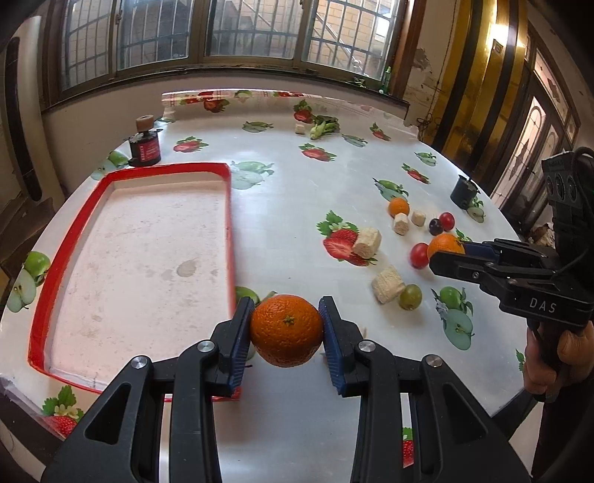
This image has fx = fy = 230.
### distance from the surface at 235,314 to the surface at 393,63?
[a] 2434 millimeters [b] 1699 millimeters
[b]

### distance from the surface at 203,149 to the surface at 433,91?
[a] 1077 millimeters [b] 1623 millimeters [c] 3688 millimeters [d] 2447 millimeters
[b]

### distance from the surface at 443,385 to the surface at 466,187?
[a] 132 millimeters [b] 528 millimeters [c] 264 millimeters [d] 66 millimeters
[b]

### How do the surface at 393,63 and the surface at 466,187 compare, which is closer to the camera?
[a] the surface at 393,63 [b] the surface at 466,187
[b]

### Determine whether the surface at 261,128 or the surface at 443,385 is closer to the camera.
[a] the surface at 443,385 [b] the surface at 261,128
[a]

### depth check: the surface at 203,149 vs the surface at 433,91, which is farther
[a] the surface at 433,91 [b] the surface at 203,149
[a]

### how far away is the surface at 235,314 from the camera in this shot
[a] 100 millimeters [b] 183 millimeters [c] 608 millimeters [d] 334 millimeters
[a]

